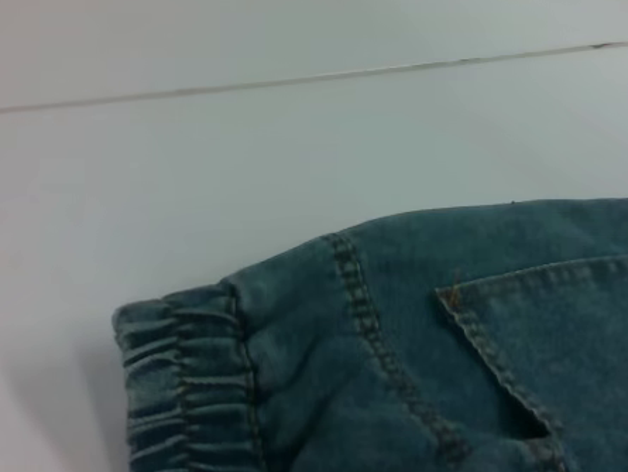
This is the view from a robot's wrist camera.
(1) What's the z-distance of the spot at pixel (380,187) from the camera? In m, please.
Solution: I'd say 0.388 m.
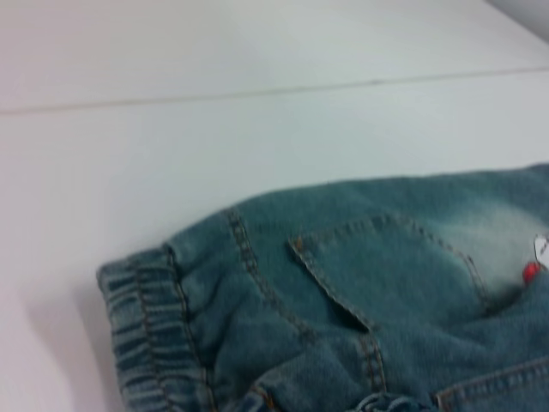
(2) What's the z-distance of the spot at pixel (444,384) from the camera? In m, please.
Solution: I'd say 0.298 m.
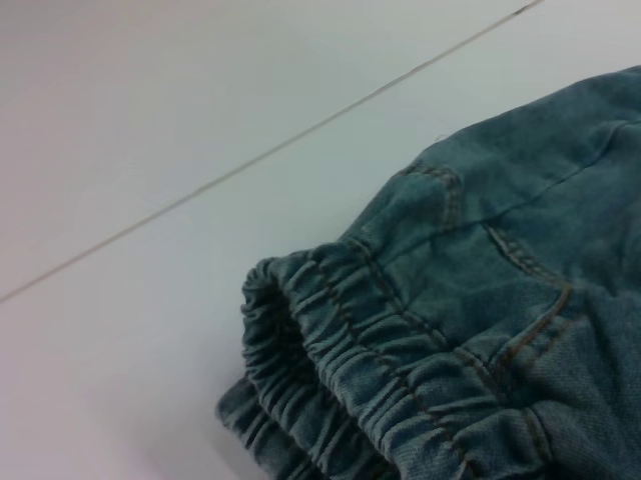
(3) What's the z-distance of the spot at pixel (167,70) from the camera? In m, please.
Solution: I'd say 0.485 m.
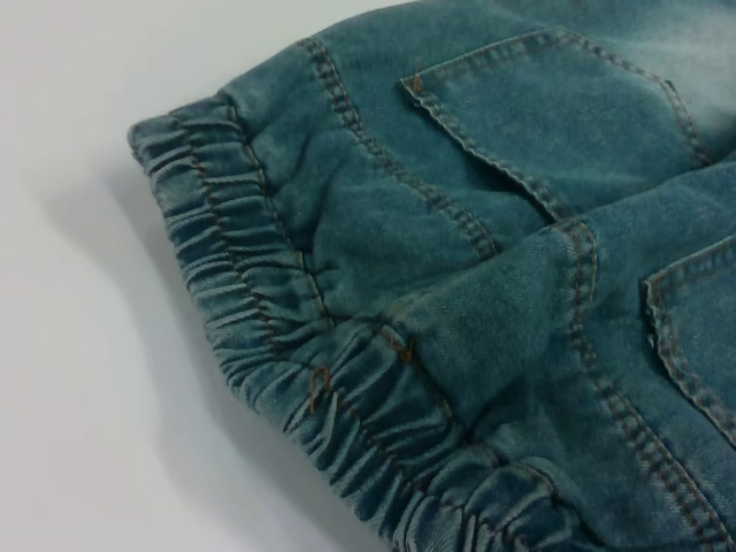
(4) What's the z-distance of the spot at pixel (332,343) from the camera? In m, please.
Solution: I'd say 0.264 m.
